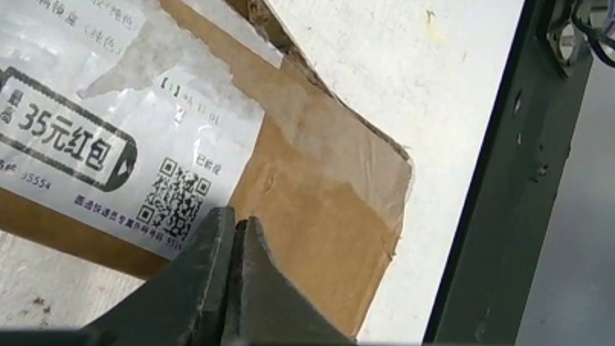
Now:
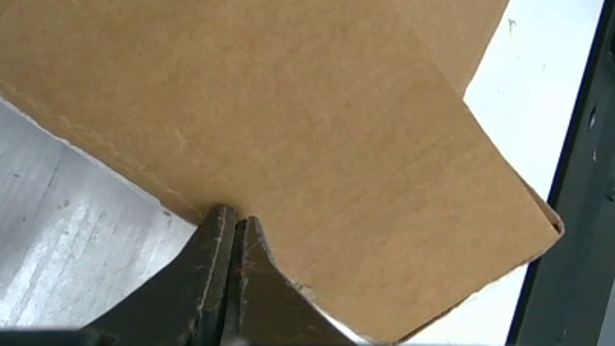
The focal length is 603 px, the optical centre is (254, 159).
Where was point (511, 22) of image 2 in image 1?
[430, 13]
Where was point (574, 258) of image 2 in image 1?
[498, 240]
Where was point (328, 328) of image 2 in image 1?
on the gripper
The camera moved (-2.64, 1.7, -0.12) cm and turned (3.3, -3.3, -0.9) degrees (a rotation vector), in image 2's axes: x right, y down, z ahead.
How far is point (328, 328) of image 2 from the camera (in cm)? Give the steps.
In image 1: it moves with the camera, so can't triangulate
Depth ≈ 8.1 cm
